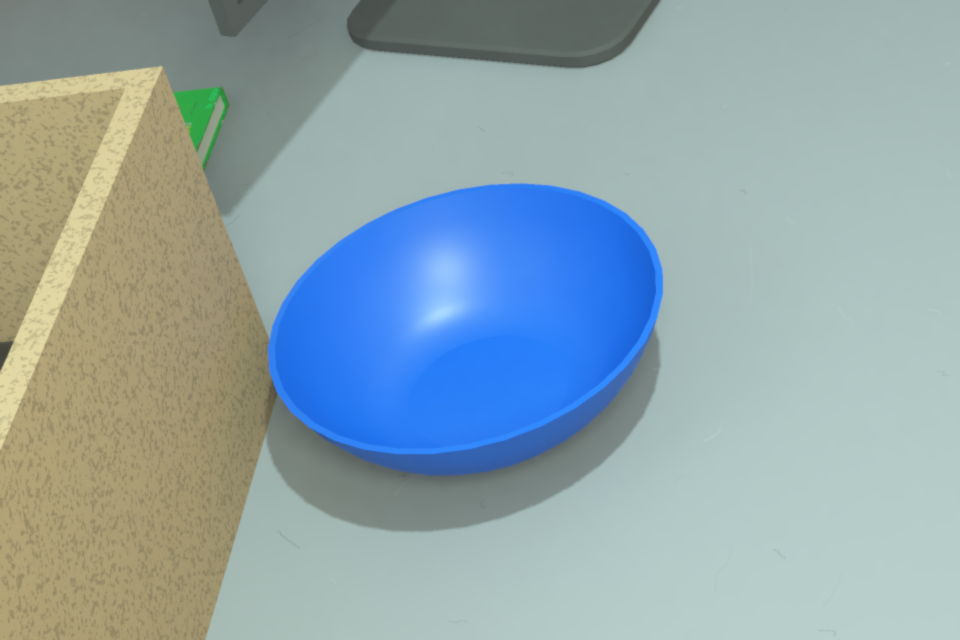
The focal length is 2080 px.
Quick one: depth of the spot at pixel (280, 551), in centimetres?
It's 85.4 centimeters away.
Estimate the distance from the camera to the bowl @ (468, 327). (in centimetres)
About 92.7 centimeters.
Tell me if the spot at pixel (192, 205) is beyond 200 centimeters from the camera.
No.
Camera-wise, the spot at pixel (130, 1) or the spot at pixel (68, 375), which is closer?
The spot at pixel (68, 375), by the look of it.
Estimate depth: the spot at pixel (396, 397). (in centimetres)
Roughly 90.3 centimeters from the viewpoint.
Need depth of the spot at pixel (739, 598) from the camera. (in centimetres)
It's roughly 77.9 centimeters from the lens.
